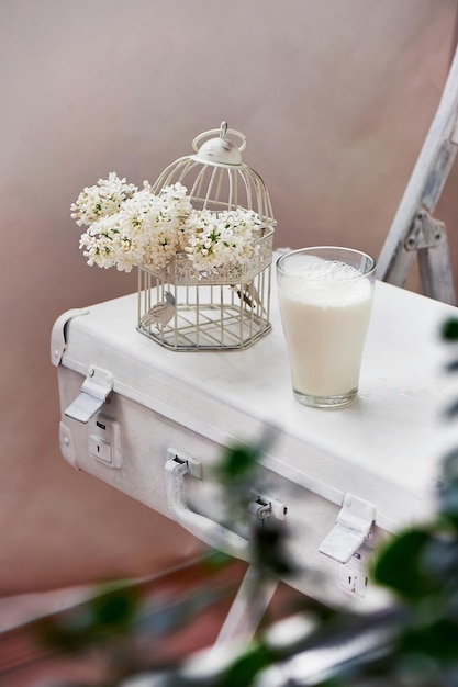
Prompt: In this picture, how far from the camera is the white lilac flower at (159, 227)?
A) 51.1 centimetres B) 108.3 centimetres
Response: B

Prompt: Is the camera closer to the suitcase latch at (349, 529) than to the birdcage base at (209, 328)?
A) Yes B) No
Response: A

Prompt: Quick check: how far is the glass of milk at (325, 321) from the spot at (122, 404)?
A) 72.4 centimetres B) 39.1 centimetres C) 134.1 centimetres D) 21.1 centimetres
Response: D

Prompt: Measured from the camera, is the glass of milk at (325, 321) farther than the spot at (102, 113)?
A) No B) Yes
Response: A

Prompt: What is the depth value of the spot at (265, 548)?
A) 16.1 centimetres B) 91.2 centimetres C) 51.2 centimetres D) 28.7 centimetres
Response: C

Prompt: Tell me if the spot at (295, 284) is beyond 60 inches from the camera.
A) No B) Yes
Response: A

